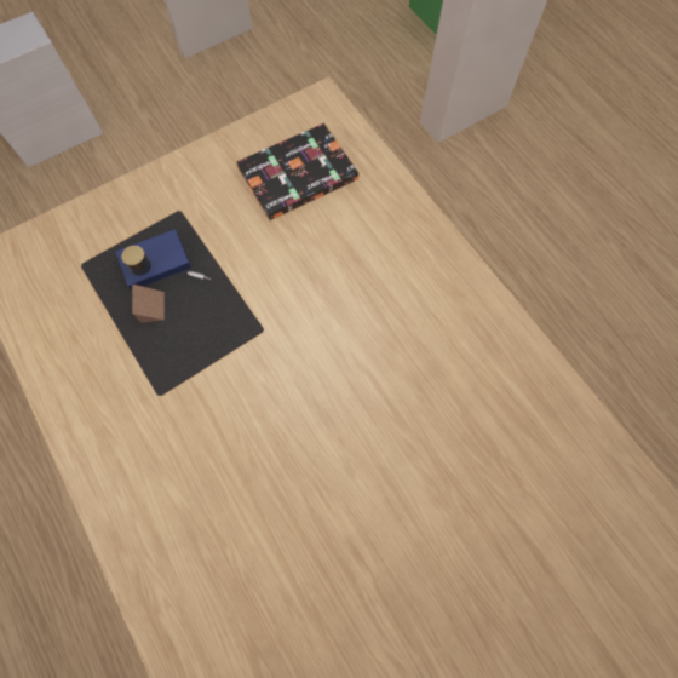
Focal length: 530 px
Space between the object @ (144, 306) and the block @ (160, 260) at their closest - 1.6 cm
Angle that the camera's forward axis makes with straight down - 21°
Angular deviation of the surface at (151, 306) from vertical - 44°
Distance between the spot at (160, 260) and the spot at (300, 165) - 36.6 cm
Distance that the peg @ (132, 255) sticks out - 4.4 cm
